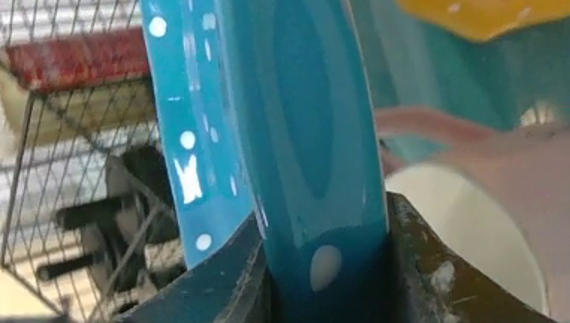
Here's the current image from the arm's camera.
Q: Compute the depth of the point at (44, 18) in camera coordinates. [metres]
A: approximately 0.395 metres
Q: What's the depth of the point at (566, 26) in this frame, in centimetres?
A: approximately 27.8 centimetres
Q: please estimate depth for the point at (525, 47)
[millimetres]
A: approximately 299 millimetres
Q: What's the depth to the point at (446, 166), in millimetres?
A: approximately 205 millimetres
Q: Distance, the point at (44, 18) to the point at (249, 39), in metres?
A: approximately 0.331 metres
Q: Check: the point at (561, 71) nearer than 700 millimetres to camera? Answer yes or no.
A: yes
